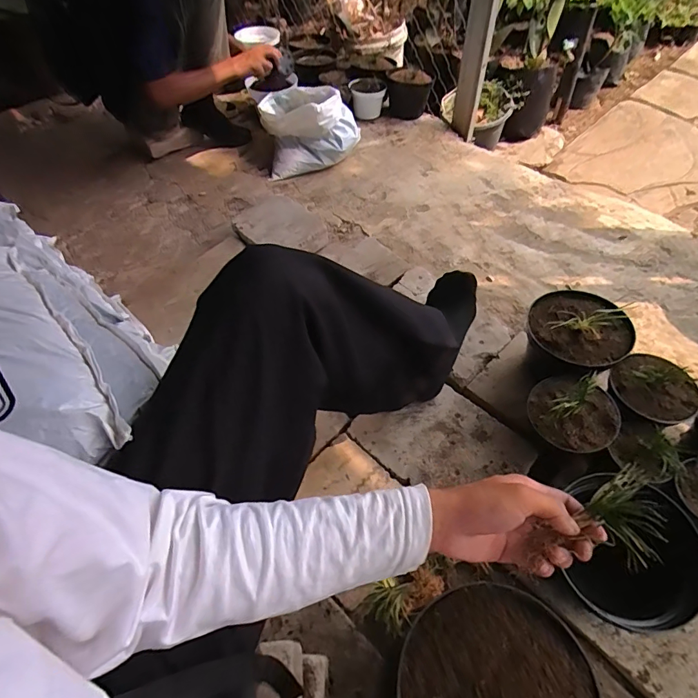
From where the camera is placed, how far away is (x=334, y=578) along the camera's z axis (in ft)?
1.177

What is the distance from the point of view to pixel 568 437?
2.169 ft

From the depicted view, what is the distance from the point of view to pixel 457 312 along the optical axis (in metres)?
0.810

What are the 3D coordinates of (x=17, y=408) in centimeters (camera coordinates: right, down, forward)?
(-26.4, 4.7, 34.7)

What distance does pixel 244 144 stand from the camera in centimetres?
148.0

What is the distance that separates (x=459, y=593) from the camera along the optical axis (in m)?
0.429

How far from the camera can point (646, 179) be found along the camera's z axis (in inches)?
67.16

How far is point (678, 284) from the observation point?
1.048 metres

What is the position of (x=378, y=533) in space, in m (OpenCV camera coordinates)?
(0.025, 0.153, 0.363)

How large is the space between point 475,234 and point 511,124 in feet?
2.965

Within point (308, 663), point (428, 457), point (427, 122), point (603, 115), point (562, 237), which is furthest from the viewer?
point (603, 115)

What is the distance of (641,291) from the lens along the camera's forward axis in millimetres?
1040

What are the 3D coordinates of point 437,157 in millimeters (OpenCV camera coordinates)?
(285, -617, 1401)

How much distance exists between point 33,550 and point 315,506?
197mm

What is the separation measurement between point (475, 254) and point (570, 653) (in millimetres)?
909

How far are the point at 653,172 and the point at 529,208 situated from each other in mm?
877

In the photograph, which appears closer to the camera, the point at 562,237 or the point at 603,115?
the point at 562,237

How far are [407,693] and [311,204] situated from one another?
1.141 m

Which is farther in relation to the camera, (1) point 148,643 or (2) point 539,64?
(2) point 539,64

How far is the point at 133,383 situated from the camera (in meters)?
0.437

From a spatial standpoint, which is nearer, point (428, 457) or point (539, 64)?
point (428, 457)

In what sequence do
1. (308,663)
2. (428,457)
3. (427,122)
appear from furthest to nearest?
(427,122)
(428,457)
(308,663)

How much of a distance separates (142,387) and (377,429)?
0.458m
